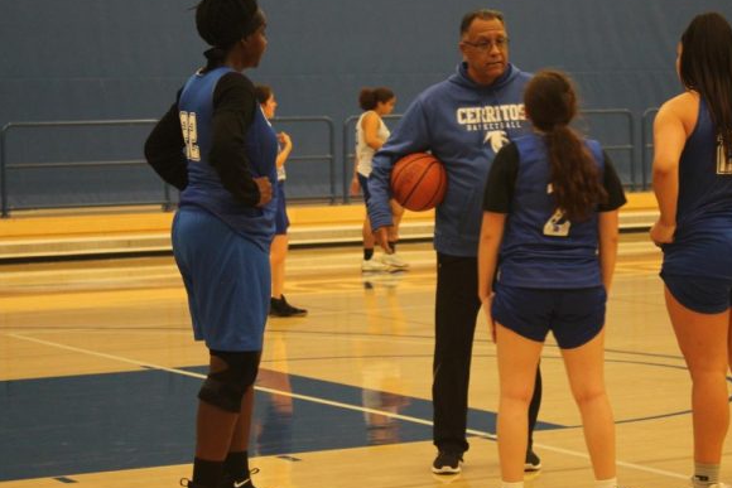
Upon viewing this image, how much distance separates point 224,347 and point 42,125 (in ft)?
48.1

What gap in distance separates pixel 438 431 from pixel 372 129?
9.99 metres

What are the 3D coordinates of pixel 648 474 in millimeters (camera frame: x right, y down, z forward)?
(1215, 995, 7569)

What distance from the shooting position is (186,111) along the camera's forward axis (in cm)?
680

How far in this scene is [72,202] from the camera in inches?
873

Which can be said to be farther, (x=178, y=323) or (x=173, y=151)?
(x=178, y=323)

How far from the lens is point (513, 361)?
654 centimetres

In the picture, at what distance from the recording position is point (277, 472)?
310 inches

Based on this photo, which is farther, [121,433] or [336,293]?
[336,293]

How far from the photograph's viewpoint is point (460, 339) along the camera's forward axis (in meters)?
7.79

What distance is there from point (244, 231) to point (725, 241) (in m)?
1.82

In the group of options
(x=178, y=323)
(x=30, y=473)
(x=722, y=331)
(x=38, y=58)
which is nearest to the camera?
(x=722, y=331)

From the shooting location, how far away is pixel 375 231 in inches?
298

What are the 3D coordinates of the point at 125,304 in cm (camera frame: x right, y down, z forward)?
(-207, 52, 1529)

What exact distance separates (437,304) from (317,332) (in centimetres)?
521

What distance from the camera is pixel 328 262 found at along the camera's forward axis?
19264 millimetres

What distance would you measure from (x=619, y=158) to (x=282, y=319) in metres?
12.5

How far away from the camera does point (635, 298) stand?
1496cm

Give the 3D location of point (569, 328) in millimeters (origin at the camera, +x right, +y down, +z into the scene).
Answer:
(755, 313, 6511)

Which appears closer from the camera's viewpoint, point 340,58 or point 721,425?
point 721,425

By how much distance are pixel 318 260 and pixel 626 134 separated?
24.3 ft

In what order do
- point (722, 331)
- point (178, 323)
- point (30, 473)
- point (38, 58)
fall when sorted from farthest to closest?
point (38, 58), point (178, 323), point (30, 473), point (722, 331)

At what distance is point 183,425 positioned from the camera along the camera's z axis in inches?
360
